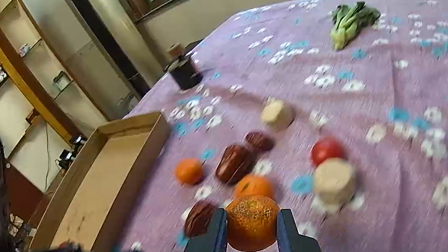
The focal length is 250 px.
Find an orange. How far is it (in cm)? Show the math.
Position in the image: (251, 215)
Edge pixels: (251, 195), (255, 251)
Apparent span = √((255 − 251)² + (251 − 195)²) = 56 px
Real span ≈ 3.0 cm
Depth = focal length × real span / apparent span = 250 × 3.0 / 56 = 13.4 cm
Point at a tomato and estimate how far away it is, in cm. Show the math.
Position in the image: (328, 147)
Edge pixels: (310, 154), (342, 145)
Apparent span = √((342 − 310)² + (154 − 145)²) = 33 px
Real span ≈ 3.1 cm
Depth = focal length × real span / apparent span = 250 × 3.1 / 33 = 23.5 cm
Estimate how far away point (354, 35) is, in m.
0.371
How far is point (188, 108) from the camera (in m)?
0.427
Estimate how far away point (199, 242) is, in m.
0.096
